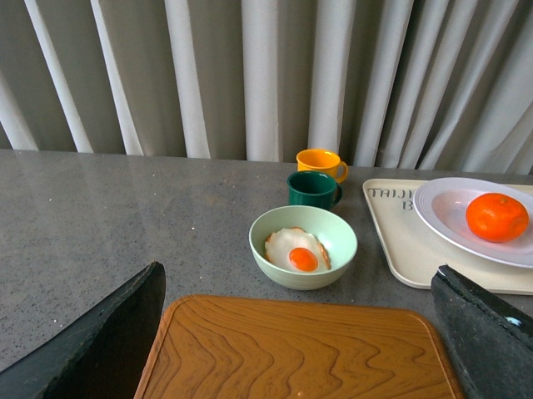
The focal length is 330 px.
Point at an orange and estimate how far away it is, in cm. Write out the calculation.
Pixel: (496, 218)
Edge pixels: (489, 240), (504, 195)
Size in the image = sqrt((504 - 489)^2 + (240 - 195)^2) = 47 px
Real size: about 6.7 cm
Depth = focal length * real size / size in the image = 330 * 6.7 / 47 = 47.0 cm
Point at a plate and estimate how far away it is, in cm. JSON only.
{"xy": [441, 199], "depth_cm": 55.7}
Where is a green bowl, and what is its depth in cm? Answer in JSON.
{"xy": [319, 222], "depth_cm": 45.2}
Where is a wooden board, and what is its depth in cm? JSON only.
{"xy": [221, 347], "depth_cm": 32.2}
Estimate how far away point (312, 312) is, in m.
0.36
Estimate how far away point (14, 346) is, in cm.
33.3
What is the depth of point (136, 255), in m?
0.45
